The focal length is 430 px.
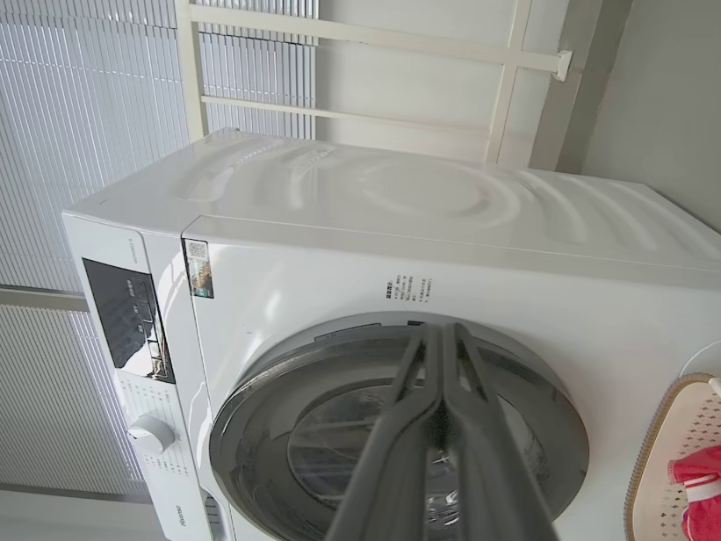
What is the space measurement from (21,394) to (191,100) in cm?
159.6

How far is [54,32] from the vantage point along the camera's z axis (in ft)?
4.47

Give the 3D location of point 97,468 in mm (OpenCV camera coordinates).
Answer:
(-1273, 967, 2210)

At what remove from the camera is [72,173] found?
1542 mm

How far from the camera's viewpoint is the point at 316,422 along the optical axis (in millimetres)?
542

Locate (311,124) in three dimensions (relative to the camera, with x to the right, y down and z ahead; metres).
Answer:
(-0.147, -0.442, 1.379)

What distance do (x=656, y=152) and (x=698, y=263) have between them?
1.382ft

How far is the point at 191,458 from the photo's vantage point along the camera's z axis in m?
0.60

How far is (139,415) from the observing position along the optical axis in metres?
0.57

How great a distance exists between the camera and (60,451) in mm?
2170

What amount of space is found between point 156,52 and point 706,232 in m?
1.45

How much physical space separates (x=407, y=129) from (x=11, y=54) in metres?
1.16

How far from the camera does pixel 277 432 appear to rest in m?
0.54

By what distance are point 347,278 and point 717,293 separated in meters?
0.40

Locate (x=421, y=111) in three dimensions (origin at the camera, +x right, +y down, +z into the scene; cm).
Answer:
(18.9, -49.3, 135.6)

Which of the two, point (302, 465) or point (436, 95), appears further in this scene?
point (436, 95)

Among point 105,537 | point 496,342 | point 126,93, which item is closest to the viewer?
point 496,342

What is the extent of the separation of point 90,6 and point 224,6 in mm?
391

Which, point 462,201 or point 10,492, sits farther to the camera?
point 10,492

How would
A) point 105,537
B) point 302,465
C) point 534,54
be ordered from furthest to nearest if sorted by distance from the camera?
1. point 105,537
2. point 534,54
3. point 302,465

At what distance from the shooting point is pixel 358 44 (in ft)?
4.24

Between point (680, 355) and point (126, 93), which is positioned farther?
point (126, 93)

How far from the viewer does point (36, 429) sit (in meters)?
2.11
